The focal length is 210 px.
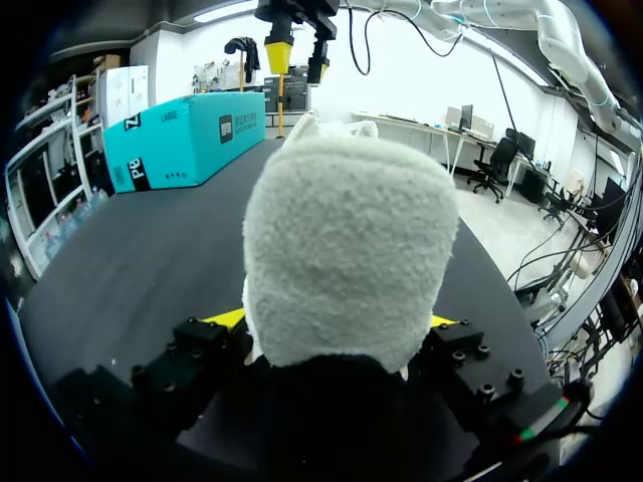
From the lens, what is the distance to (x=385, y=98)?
2.455m

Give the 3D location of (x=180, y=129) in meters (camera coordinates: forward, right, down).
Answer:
(0.240, -0.228, -0.167)

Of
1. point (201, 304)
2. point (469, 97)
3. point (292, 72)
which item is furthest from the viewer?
point (469, 97)

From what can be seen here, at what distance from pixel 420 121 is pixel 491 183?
4.993 ft

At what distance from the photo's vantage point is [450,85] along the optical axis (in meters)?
2.188

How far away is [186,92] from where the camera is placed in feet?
7.502

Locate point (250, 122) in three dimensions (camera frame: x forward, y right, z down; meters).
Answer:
(0.474, -0.199, -0.301)

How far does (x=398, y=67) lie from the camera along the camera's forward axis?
2146mm

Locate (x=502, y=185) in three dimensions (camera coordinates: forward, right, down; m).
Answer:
(2.673, 3.098, -0.893)

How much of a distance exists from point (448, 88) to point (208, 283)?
3642mm

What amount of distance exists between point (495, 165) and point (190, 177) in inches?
125.34

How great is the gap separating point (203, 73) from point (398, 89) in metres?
3.001

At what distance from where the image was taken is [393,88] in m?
2.353

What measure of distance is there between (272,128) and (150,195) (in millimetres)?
2973

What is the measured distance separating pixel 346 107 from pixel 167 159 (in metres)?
2.893

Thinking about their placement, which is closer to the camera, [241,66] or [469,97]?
[241,66]

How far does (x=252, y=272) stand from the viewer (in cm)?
5.9

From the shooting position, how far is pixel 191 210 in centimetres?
24.2

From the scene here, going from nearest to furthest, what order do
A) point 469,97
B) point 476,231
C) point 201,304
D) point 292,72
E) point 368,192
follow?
1. point 368,192
2. point 201,304
3. point 476,231
4. point 292,72
5. point 469,97

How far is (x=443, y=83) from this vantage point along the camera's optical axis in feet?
7.186

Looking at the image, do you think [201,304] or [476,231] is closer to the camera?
[201,304]

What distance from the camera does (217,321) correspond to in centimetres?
8.0

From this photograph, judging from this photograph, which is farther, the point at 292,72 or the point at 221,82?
the point at 221,82
